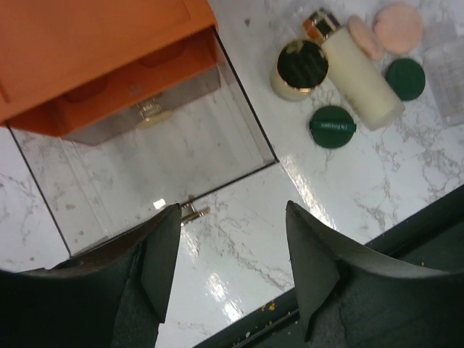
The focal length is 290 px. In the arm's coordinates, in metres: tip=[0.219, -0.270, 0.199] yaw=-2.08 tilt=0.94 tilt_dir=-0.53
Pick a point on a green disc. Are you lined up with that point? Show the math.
Green disc: at (404, 75)
Going straight down, the gripper lands at: (230, 199)
Error right in the picture ≈ 0.206 m
Error up in the picture ≈ 0.145 m
Picture right, in the arm's axes = (cos(yaw), sin(yaw)) = (cos(-2.08), sin(-2.08)) = (-0.487, -0.873)
Picture up, in the arm's axes = (-sin(yaw), cos(yaw)) = (0.873, -0.487)
Move = error right * picture right + error up * picture up = 0.206 * (-0.487, -0.873) + 0.145 * (0.873, -0.487) = (0.026, -0.250) m
Goal = tip + move = (0.219, -0.270) + (0.026, -0.250) = (0.245, -0.520) m
Length of the move = sqrt(0.026^2 + (-0.250)^2) = 0.251 m
Lined up (within 0.02 m)? 0.251 >= 0.02, so no
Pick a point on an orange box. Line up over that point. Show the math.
Orange box: at (80, 61)
Going straight down, the gripper lands at: (230, 199)
Error right in the picture ≈ -0.101 m
Error up in the picture ≈ 0.097 m
Picture right, in the arm's axes = (cos(yaw), sin(yaw)) = (cos(-2.08), sin(-2.08)) = (-0.487, -0.873)
Picture up, in the arm's axes = (-sin(yaw), cos(yaw)) = (0.873, -0.487)
Move = error right * picture right + error up * picture up = -0.101 * (-0.487, -0.873) + 0.097 * (0.873, -0.487) = (0.134, 0.041) m
Goal = tip + move = (0.219, -0.270) + (0.134, 0.041) = (0.353, -0.229) m
Length of the move = sqrt(0.134^2 + 0.041^2) = 0.140 m
Already lined up (within 0.02 m)? 0.140 >= 0.02, so no
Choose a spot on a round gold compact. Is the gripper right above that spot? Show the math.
Round gold compact: at (301, 67)
Going straight down, the gripper lands at: (230, 199)
Error right in the picture ≈ 0.073 m
Error up in the picture ≈ 0.137 m
Picture right, in the arm's axes = (cos(yaw), sin(yaw)) = (cos(-2.08), sin(-2.08)) = (-0.487, -0.873)
Picture up, in the arm's axes = (-sin(yaw), cos(yaw)) = (0.873, -0.487)
Move = error right * picture right + error up * picture up = 0.073 * (-0.487, -0.873) + 0.137 * (0.873, -0.487) = (0.084, -0.130) m
Goal = tip + move = (0.219, -0.270) + (0.084, -0.130) = (0.303, -0.400) m
Length of the move = sqrt(0.084^2 + (-0.130)^2) = 0.155 m
Lined up (within 0.02 m)? 0.155 >= 0.02, so no
